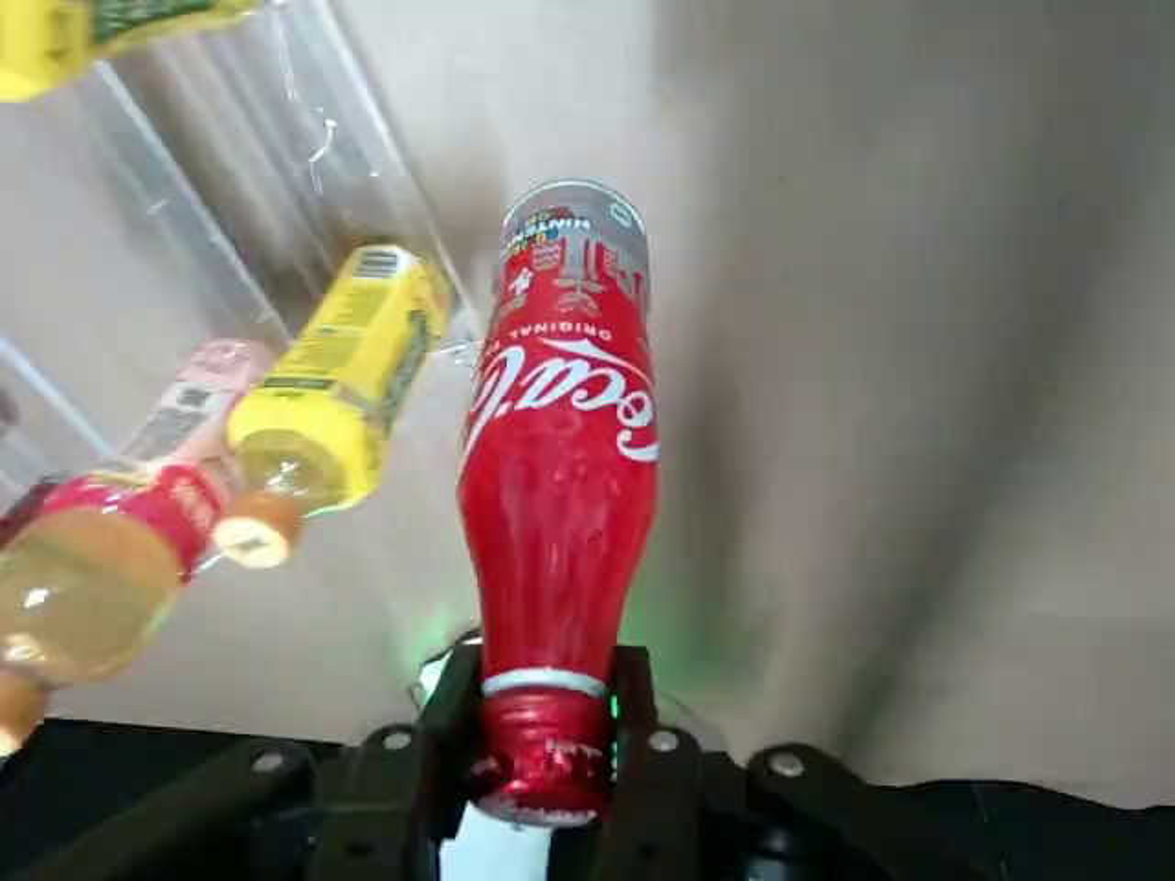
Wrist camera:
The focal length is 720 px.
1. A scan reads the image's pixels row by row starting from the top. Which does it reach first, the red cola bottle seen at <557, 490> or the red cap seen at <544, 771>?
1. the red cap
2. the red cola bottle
2
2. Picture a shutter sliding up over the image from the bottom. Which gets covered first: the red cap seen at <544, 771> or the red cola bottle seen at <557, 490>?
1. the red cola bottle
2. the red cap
2
